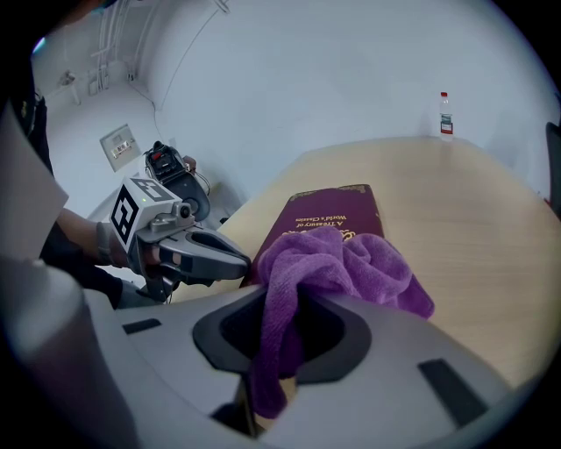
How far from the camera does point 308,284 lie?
9.1cm

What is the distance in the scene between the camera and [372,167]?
359mm

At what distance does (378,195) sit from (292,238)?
254 millimetres

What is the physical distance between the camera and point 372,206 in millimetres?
173

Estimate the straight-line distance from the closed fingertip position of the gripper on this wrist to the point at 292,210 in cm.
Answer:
15.5

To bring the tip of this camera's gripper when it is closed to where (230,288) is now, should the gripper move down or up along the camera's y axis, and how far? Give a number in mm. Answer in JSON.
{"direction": "down", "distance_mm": 66}

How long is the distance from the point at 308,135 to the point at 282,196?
2.137ft

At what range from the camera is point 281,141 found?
909mm

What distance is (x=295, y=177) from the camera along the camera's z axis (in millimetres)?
516

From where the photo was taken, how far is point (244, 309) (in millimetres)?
66

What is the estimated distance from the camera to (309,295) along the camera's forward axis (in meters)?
0.081

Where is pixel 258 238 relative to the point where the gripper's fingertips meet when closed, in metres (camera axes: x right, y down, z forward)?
(-0.052, -0.012, 0.189)

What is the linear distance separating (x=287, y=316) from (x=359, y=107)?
946 mm

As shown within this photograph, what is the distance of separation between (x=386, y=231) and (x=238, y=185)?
4.939ft

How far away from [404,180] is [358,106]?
62.6cm

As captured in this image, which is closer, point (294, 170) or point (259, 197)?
point (259, 197)

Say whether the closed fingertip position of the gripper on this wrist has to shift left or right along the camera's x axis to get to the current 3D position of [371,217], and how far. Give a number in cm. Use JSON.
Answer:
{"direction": "right", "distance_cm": 12.6}

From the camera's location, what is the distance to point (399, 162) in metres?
0.328

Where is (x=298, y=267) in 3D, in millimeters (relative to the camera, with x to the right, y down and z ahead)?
(11, 35, 93)

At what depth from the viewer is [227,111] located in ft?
2.972

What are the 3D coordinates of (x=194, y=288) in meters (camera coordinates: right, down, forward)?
(-0.195, 0.149, 0.234)

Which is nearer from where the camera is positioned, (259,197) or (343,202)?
(343,202)

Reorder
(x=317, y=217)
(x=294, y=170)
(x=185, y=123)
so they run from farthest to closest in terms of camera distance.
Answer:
(x=185, y=123) → (x=294, y=170) → (x=317, y=217)

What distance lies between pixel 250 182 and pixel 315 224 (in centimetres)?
128.5

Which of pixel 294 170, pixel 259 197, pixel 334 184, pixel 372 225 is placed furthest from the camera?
pixel 294 170

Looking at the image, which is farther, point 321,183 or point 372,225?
point 321,183

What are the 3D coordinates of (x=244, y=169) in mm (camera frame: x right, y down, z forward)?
(-398, -513, 1261)
